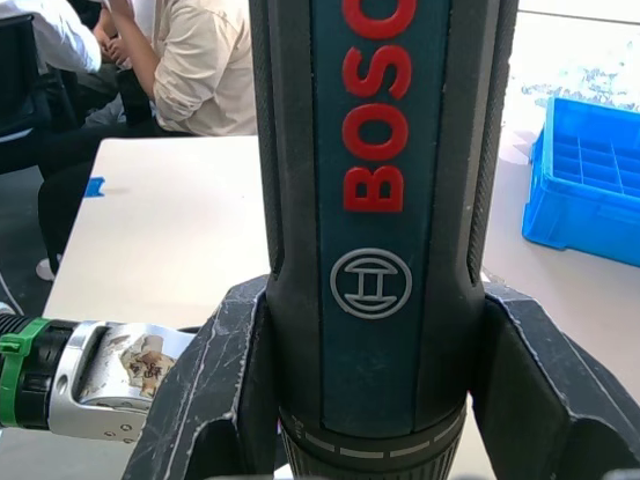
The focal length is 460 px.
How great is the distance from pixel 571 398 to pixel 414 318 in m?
0.023

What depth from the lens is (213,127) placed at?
1083 mm

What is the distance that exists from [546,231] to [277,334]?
1.520ft

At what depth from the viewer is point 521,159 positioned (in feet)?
2.143

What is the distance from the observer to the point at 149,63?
3.356ft

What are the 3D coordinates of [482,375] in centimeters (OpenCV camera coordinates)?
(2.8, 2.4, 7.8)

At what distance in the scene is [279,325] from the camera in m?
0.076

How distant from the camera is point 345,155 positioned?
2.41 inches

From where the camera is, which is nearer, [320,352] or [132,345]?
[320,352]

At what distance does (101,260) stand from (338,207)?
0.409m

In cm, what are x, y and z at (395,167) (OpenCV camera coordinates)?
(1.0, -1.0, 6.1)

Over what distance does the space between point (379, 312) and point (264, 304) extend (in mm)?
19

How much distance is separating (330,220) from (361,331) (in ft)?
0.061

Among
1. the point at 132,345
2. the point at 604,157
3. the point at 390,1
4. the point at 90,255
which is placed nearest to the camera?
the point at 390,1

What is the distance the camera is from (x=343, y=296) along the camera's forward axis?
0.226 ft

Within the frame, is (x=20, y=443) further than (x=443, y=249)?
Yes

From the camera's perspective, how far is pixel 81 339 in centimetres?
24.4

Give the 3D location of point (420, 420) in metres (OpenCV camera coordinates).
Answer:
(0.017, 0.031, 0.077)

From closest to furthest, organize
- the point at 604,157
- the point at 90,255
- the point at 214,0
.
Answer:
the point at 90,255
the point at 604,157
the point at 214,0

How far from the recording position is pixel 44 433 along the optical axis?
0.943ft

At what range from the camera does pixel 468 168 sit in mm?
62

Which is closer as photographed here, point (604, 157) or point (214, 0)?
point (604, 157)
